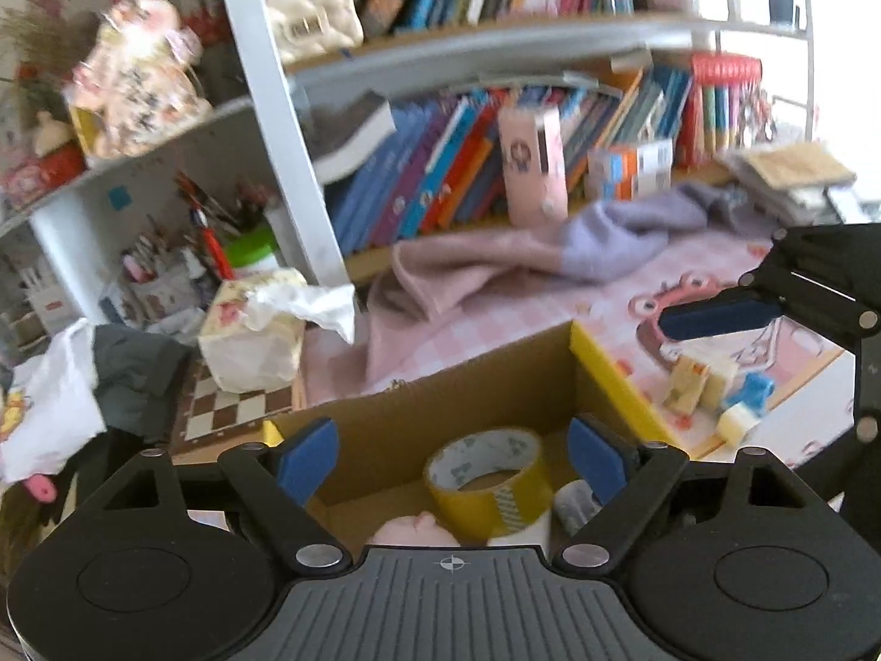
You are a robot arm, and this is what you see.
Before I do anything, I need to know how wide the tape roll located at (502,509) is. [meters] The tape roll located at (502,509) measures 0.080 m across.
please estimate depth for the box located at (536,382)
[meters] From the lens, the box located at (536,382) is about 0.340 m away.
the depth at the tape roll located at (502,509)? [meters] Measured from the camera, the tape roll located at (502,509) is 0.282 m away.
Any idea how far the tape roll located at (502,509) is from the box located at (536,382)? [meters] The direct distance between the tape roll located at (502,509) and the box located at (536,382) works out to 0.101 m.
